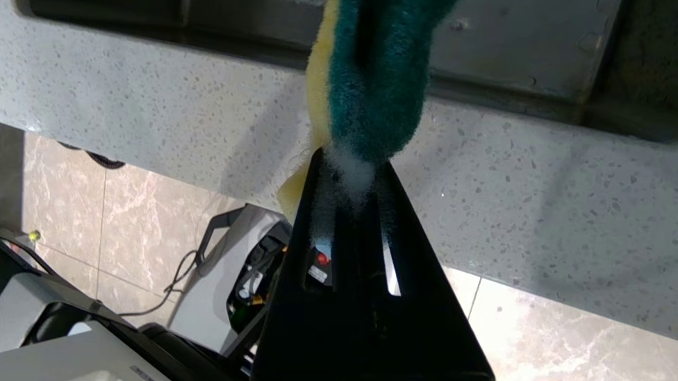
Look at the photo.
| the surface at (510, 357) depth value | 1.172 m |
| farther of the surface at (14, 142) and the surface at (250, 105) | the surface at (14, 142) |
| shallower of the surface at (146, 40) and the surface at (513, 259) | the surface at (513, 259) |
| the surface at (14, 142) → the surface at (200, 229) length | 0.873 m |
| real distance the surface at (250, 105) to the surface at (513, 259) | 0.199 m |
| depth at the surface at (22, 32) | 0.368 m |
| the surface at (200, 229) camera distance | 1.388 m |
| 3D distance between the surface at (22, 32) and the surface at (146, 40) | 0.136 m |
